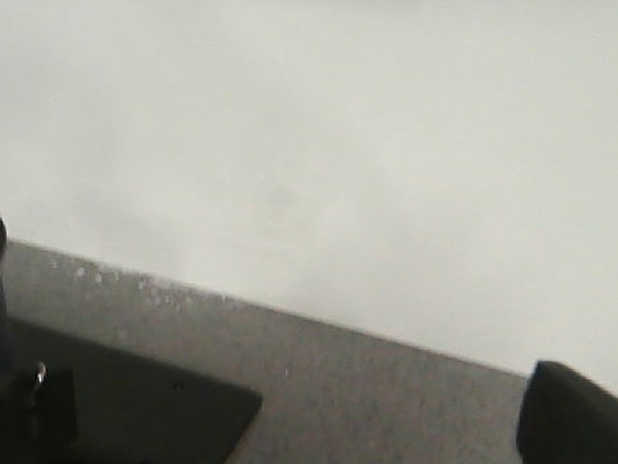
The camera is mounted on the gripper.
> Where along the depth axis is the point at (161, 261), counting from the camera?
53.7 centimeters.
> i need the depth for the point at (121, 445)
37.9 centimeters.
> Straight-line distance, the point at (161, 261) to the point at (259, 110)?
16.3 centimeters.
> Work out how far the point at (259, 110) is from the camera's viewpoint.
44.9 centimeters.
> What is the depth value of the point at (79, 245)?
56.1 centimeters.
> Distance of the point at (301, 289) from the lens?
50.0 centimeters.
